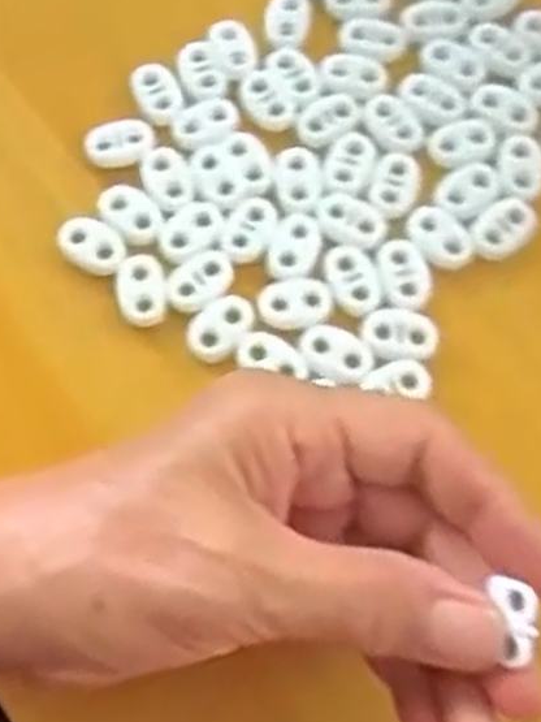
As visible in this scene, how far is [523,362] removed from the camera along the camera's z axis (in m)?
0.327

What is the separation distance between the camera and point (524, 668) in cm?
25.2

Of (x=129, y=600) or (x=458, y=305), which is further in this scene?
(x=458, y=305)

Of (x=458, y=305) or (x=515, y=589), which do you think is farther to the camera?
(x=458, y=305)

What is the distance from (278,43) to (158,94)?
0.148 ft

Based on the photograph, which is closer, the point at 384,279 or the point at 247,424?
the point at 247,424

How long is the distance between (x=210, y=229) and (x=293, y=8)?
0.086 metres

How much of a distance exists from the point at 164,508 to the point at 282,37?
174mm

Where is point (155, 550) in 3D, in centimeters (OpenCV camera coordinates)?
(-2.6, 4.2, 24.2)

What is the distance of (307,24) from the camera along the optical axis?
34.4cm

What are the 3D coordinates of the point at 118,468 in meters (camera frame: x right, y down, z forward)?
(-0.037, 0.026, 0.259)

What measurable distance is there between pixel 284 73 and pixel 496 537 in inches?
6.47

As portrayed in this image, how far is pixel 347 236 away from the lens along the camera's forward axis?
1.075 ft

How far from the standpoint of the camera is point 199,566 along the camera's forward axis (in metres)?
0.240

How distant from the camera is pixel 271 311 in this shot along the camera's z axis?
0.322 m

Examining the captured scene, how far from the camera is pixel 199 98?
33.5 cm

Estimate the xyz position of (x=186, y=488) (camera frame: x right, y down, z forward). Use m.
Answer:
(-0.020, 0.029, 0.251)

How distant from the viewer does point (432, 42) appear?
344 millimetres

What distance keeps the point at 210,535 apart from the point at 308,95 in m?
0.160

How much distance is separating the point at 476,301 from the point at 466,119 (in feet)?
0.201

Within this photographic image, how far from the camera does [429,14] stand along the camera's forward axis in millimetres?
345
